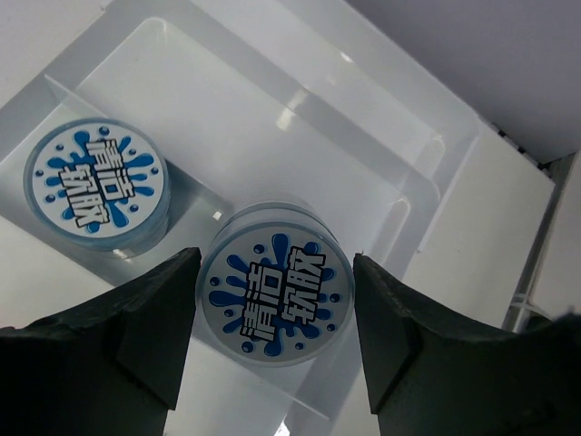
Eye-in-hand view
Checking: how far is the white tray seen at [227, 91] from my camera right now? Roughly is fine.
274 millimeters

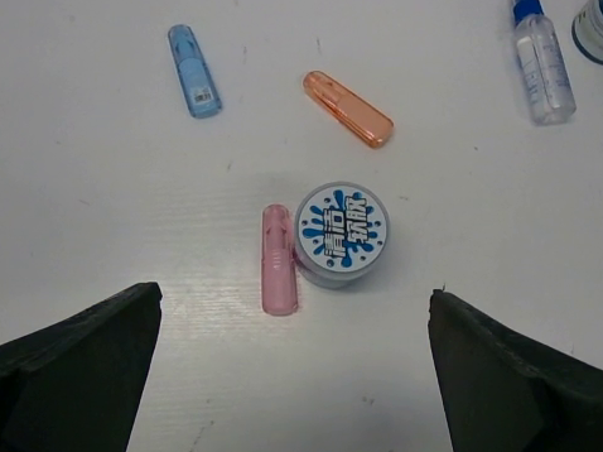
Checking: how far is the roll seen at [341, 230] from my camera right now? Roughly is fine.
322 millimeters

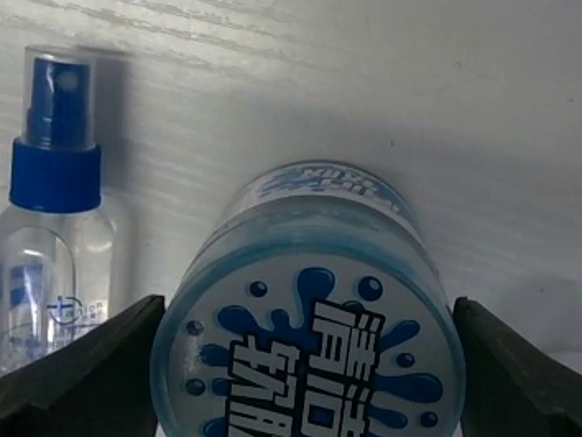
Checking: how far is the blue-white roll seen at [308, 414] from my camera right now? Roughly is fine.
128 millimeters

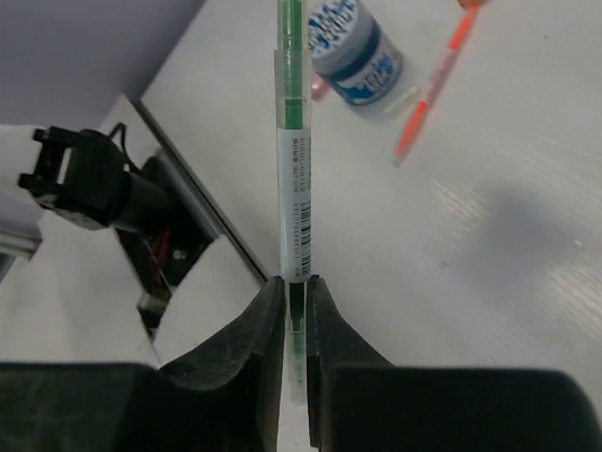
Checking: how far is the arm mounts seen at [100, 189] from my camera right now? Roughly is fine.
428 millimeters

